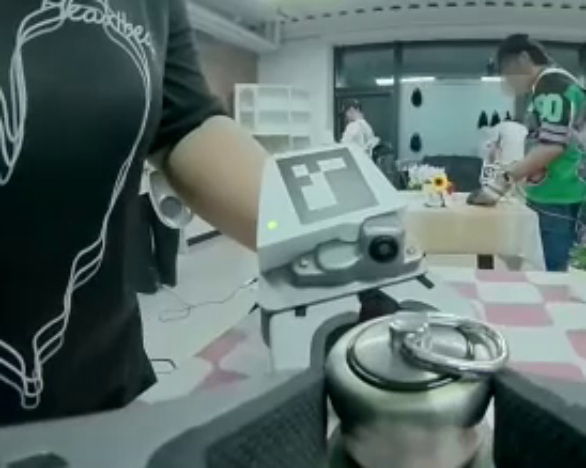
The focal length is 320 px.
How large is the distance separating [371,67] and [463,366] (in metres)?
4.776

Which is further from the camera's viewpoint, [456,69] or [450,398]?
[456,69]

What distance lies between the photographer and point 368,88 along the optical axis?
419.4 cm

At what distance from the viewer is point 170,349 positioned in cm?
197.6

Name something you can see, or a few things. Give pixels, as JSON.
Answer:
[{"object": "steel ring-topped lid", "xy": [411, 379]}]

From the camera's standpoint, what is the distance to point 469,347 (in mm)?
85

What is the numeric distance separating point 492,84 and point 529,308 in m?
4.231

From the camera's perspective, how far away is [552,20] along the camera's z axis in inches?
97.42

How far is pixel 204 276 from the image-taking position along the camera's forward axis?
10.026 ft

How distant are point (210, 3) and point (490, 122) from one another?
150.08 inches

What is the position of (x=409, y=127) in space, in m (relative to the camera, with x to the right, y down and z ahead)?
(1.515, -1.467, 4.022)

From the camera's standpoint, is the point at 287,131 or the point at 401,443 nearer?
the point at 401,443

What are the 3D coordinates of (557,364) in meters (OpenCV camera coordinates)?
(0.235, 0.131, 0.222)

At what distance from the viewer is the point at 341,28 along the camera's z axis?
12.935 feet

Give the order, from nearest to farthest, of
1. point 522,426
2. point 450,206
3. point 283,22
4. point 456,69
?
point 522,426 < point 450,206 < point 456,69 < point 283,22

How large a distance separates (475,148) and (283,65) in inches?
120.36

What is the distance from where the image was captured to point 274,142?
4316 mm

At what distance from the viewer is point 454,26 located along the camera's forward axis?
322.5 cm
